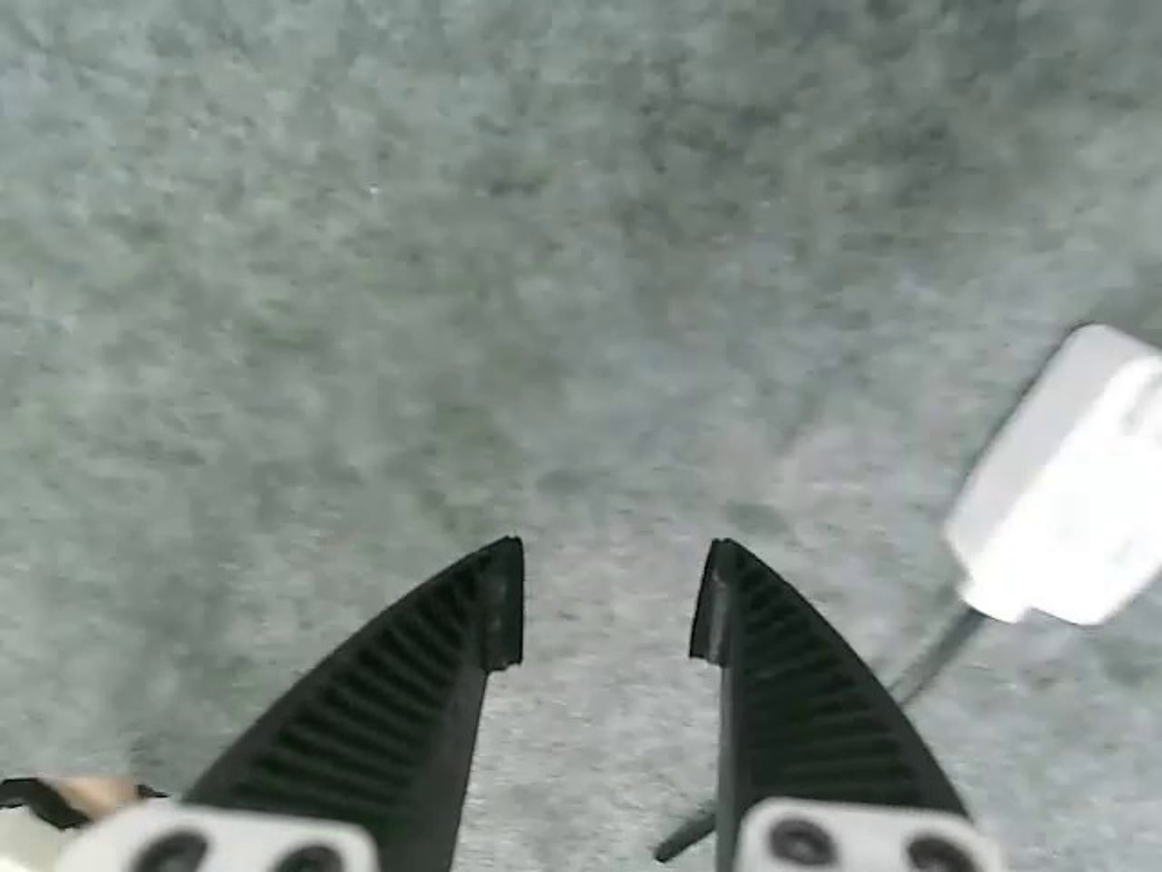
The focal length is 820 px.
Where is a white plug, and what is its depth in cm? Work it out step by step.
Location: (1055, 525)
Edge pixels: (1053, 358), (1053, 614)
Size in pixels = 614 - 358 = 256 px
Real size: about 5.3 cm
Depth = focal length * real size / size in pixels = 820 * 5.3 / 256 = 17.0 cm
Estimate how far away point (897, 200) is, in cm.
14.4
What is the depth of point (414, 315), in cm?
16.1
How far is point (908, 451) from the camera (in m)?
0.169
